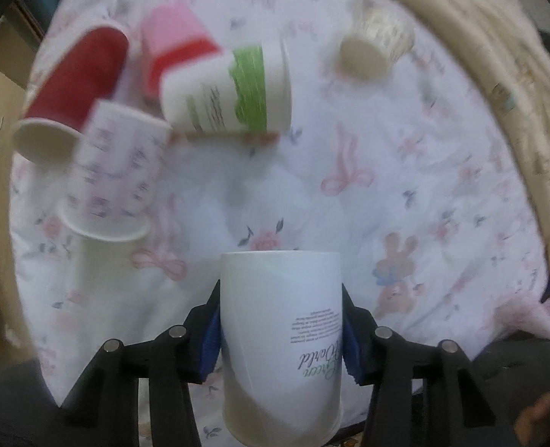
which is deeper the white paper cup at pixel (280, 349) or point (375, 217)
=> point (375, 217)
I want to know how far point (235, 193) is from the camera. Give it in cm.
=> 17.7
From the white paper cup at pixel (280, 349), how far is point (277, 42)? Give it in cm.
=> 16.4
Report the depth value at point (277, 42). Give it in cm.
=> 11.7
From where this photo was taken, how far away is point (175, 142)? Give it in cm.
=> 16.8
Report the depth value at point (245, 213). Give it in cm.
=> 17.7
